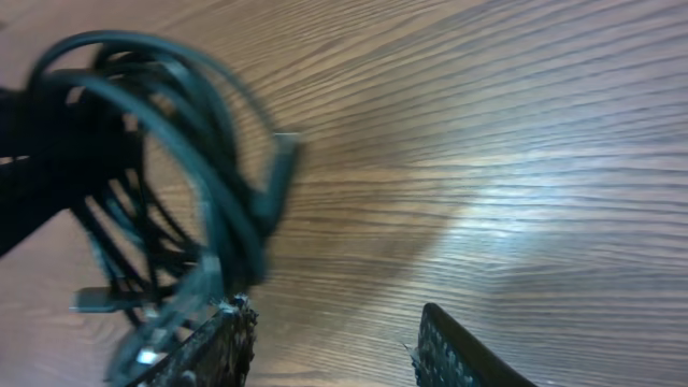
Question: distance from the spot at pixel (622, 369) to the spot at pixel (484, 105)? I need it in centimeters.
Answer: ~17.5 cm

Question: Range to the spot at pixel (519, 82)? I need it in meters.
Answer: ~0.232 m

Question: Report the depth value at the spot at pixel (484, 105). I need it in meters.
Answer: ~0.242 m

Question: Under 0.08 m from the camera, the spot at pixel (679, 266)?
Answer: No

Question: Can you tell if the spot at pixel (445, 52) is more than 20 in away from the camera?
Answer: No

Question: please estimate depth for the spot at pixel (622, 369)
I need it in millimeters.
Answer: ~191 mm

